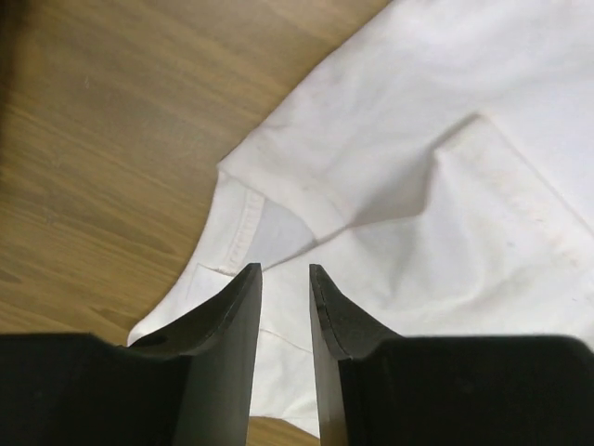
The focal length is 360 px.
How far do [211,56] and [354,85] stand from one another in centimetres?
7.2

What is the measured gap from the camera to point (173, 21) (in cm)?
17.4

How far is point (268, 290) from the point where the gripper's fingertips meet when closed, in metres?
0.084

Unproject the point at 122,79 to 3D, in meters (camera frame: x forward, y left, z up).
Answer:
(0.187, 0.092, 0.077)

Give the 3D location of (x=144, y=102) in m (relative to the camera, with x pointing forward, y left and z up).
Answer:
(0.191, 0.082, 0.066)

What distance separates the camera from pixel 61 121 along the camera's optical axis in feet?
0.647

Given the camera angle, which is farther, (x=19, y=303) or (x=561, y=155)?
(x=19, y=303)

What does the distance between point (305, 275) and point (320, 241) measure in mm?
25

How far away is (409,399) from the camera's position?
3.1 cm

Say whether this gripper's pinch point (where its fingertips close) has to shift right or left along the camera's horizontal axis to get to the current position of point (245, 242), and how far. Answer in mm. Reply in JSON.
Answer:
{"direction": "left", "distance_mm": 26}

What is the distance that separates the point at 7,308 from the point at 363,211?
258mm

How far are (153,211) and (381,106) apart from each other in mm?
143

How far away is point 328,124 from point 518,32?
0.313ft

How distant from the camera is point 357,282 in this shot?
22.3 centimetres

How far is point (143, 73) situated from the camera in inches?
7.28

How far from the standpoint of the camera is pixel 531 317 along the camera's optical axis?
0.227m

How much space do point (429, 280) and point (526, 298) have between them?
62 mm

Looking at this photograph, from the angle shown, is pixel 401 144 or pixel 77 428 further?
pixel 401 144

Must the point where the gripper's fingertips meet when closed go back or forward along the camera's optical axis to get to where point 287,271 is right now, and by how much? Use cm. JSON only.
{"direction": "forward", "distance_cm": 7.3}

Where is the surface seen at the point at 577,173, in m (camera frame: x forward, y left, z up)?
(0.188, -0.146, 0.028)

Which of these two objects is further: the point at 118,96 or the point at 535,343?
the point at 118,96

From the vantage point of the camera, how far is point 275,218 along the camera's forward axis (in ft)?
0.689

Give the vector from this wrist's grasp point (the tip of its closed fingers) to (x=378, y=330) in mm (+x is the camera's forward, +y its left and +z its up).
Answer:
(-68, -24, -4)

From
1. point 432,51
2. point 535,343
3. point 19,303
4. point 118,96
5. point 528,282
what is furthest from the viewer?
point 19,303

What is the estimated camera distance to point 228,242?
0.218m

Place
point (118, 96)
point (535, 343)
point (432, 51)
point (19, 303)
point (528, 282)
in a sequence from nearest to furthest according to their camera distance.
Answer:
point (535, 343) → point (432, 51) → point (118, 96) → point (528, 282) → point (19, 303)

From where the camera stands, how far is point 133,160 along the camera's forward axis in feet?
0.671
